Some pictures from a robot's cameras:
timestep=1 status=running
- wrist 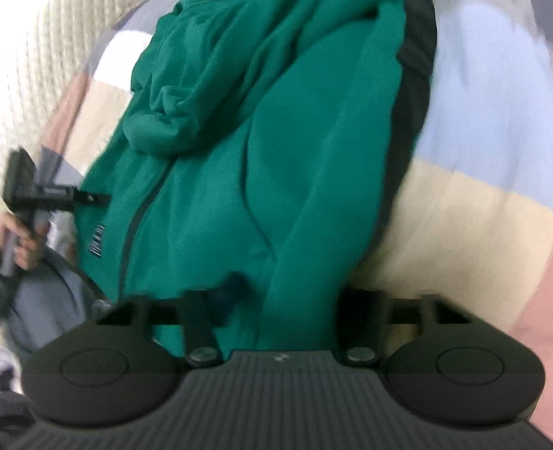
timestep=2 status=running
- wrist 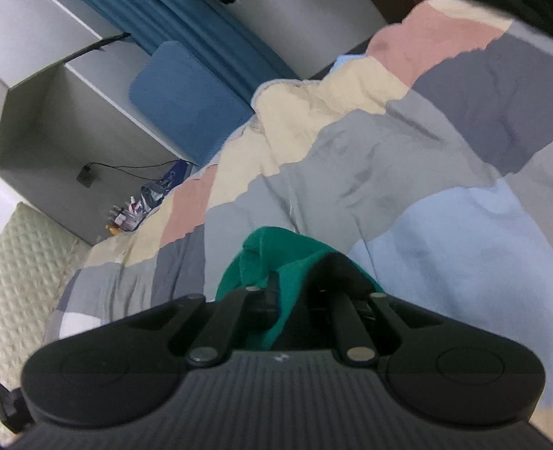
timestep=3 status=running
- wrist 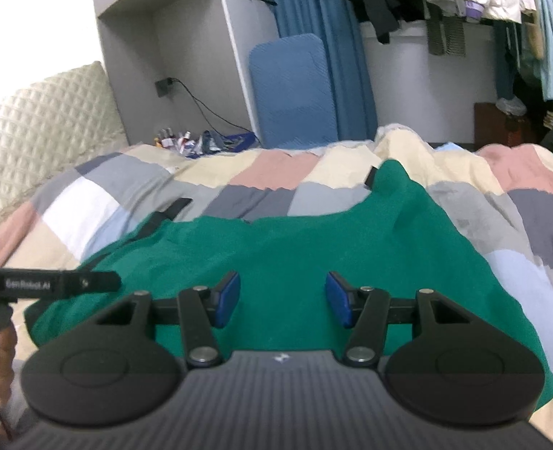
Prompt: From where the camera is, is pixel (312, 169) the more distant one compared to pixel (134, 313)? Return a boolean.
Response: True

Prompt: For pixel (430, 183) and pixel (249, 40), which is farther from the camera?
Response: That would be pixel (249, 40).

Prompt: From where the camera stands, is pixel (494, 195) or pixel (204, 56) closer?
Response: It's pixel (494, 195).

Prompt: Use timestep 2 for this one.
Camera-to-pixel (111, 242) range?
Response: About 68.3 cm.

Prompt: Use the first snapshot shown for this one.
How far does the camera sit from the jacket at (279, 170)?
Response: Estimated at 16.8 cm.

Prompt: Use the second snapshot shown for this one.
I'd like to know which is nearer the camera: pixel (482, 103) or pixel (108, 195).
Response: The nearer one is pixel (482, 103).

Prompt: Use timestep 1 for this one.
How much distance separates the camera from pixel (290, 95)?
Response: Maybe 18.7 cm.

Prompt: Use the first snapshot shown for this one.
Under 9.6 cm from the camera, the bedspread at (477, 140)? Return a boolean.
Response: False

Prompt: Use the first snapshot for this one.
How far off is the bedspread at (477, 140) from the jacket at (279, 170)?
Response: My estimate is 12.9 cm.

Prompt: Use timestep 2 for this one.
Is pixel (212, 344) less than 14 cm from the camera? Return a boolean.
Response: True

